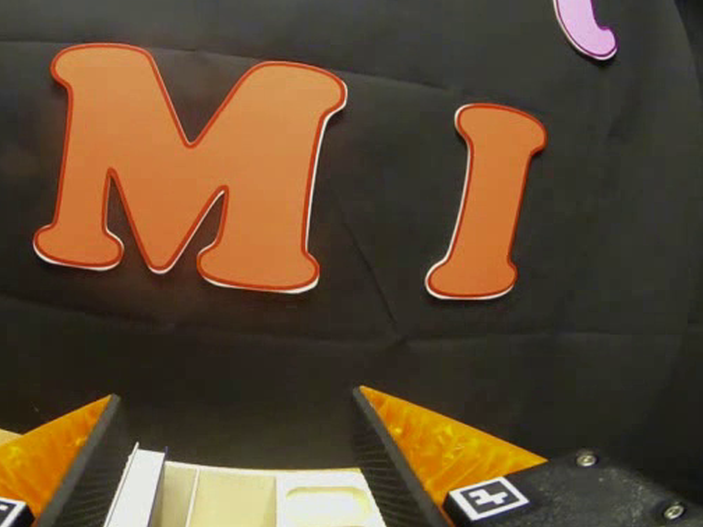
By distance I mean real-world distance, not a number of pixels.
Measured point to point, the spot at (317, 46) and the spot at (410, 205) are two hundred sixty-two millimetres apart.
The z-distance from the camera to the spot at (389, 300) is six hundred eighteen millimetres.
The estimated depth of the spot at (410, 205) from the camera is five hundred eighty-eight millimetres.
The scene depth at the spot at (317, 46) is five hundred seven millimetres.
For the spot at (413, 174) versus the spot at (176, 63), the deeper object is the spot at (413, 174).
The camera is separated from the spot at (7, 183) by four hundred thirty-one millimetres.
